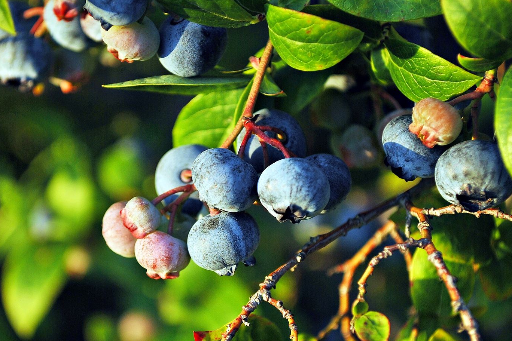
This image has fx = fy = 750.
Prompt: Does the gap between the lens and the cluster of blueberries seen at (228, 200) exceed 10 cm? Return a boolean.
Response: true

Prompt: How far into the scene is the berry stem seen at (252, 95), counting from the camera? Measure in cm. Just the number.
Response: 14.6

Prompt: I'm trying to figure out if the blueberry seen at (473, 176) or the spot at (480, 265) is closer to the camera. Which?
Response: blueberry seen at (473, 176)

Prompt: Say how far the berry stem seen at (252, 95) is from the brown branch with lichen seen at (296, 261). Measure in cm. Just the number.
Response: 3.3

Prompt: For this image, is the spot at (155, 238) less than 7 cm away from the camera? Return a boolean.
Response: false

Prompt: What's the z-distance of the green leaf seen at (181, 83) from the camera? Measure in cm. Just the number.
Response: 14.8

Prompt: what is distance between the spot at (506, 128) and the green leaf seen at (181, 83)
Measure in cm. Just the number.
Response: 6.3

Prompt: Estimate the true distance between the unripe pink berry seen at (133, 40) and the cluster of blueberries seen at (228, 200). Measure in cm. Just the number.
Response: 3.8

